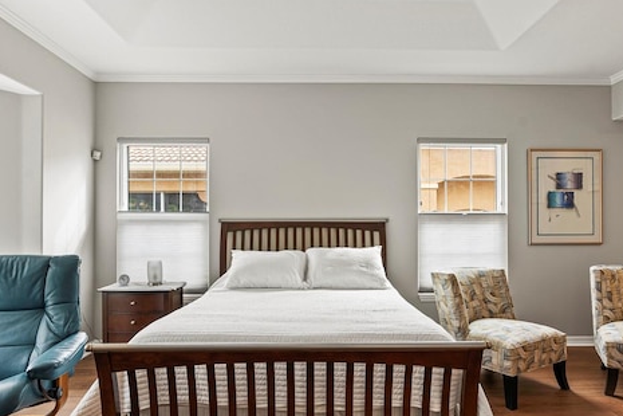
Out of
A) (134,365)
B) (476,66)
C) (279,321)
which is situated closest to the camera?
(134,365)

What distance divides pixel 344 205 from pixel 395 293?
1.19 meters

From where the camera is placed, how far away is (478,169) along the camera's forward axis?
4574mm

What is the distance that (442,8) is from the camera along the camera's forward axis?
359cm

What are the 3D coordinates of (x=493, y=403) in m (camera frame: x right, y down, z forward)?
(1.28, 1.37, 3.05)

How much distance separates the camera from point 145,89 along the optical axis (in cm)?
449

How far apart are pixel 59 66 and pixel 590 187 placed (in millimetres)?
5021

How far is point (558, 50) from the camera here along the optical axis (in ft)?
12.4

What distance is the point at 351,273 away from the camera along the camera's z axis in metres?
3.72

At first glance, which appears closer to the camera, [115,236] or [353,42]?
[353,42]

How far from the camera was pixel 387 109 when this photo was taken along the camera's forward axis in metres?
4.47

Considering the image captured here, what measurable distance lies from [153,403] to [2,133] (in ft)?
8.94

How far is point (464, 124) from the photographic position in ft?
14.7

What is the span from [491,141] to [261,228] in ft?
7.94

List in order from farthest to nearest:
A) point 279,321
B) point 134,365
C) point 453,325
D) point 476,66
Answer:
point 476,66 > point 453,325 > point 279,321 > point 134,365

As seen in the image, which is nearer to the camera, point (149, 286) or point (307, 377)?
point (307, 377)

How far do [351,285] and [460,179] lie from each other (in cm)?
177

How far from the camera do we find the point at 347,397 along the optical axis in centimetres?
195

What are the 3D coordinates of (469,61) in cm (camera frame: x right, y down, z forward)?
(140, -129, 402)

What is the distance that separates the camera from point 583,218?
14.5 feet

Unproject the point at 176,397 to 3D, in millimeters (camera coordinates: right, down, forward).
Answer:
(-602, 846, 1972)

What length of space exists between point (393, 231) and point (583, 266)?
1941mm

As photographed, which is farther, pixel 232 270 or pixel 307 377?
pixel 232 270
